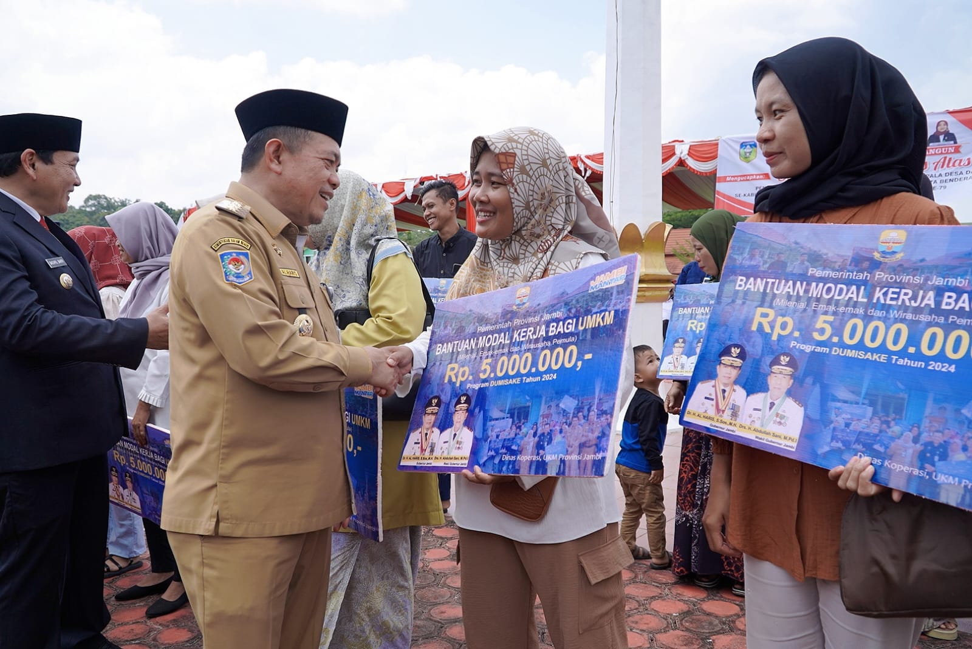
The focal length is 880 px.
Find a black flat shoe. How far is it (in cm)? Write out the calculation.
Location: (143, 591)
Edge pixels: (115, 598), (171, 582)
Size in pixels = √((171 − 115)² + (598 − 582)²) = 58 px
True size ≈ 22.1 cm
Depth = focal length × true size ÷ size in pixels = 880 × 22.1 ÷ 58 = 335.3 cm
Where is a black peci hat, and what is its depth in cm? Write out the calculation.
Location: (293, 113)
Edge pixels: (236, 110), (347, 116)
Size in pixels = √((347 − 236)² + (116 − 110)²) = 111 px
True size ≈ 25.4 cm
Depth = focal length × true size ÷ size in pixels = 880 × 25.4 ÷ 111 = 201.4 cm
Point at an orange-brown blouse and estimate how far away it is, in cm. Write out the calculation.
Location: (794, 488)
Edge pixels: (768, 561), (882, 199)
Size in pixels = √((882 − 768)² + (561 − 199)²) = 380 px
True size ≈ 75.0 cm
Depth = focal length × true size ÷ size in pixels = 880 × 75.0 ÷ 380 = 173.7 cm
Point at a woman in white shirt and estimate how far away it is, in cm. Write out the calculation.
Location: (149, 377)
Edge pixels: (140, 202), (158, 613)
Size in pixels = √((158 − 140)² + (613 − 202)²) = 411 px
True size ≈ 152.2 cm
Depth = focal length × true size ÷ size in pixels = 880 × 152.2 ÷ 411 = 325.9 cm
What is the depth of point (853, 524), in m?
1.607
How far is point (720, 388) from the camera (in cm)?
173.0
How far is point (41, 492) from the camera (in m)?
2.418
